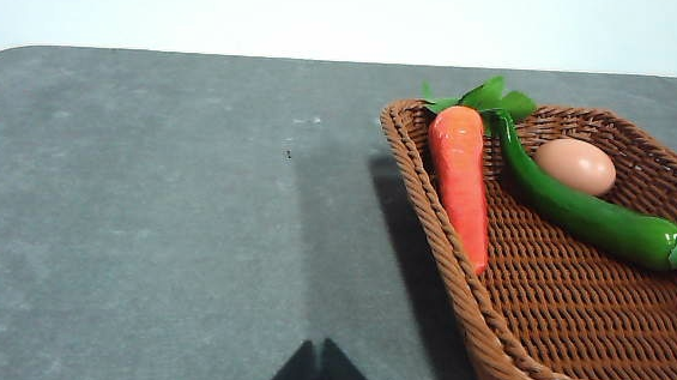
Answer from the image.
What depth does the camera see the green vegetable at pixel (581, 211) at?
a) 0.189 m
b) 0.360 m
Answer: b
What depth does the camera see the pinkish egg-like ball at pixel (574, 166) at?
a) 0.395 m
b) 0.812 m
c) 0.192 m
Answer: a
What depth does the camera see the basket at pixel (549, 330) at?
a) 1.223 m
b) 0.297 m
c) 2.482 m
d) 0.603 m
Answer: b
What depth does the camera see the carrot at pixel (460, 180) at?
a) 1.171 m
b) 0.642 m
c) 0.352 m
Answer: c
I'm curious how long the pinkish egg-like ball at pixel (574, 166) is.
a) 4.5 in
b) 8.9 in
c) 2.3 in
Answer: c
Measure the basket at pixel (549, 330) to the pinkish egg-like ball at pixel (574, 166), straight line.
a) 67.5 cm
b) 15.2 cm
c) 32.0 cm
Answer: b
